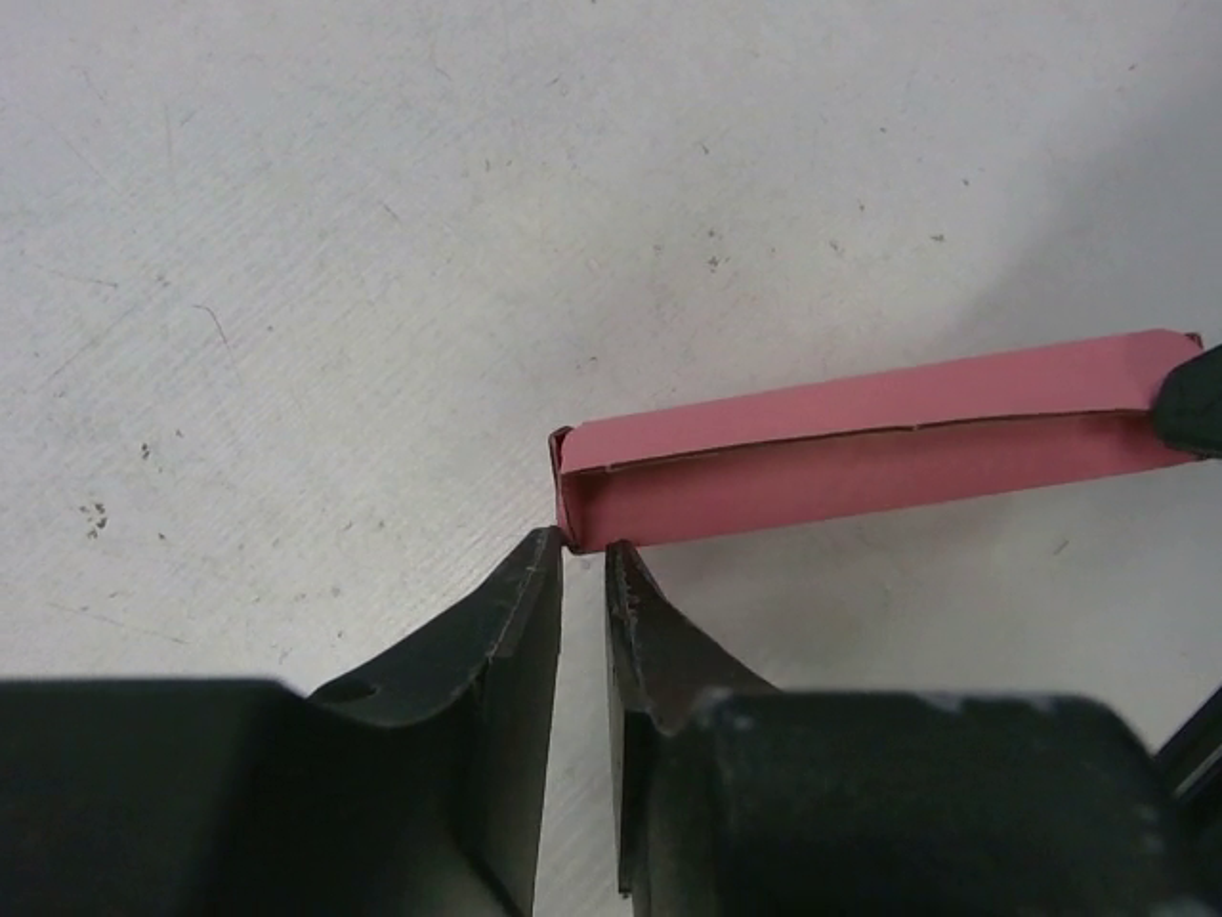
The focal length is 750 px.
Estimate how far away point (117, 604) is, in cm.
23.0
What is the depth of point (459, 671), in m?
0.081
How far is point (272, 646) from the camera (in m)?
0.225
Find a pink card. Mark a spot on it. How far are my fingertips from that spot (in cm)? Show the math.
Where the fingertips would meet: pixel (581, 553), depth ≈ 14.9 cm
Pink card: pixel (1041, 415), depth ≈ 13.4 cm
Ahead = object depth − fingertip depth = 13.4 − 14.9 = -1.5 cm
Right of the fingertips ≈ 8.3 cm
Down from the fingertips ≈ -2.6 cm
Straight-line distance = √(ahead² + right² + down²) = √((-1.5)² + 8.3² + (-2.6)²) = 8.8 cm
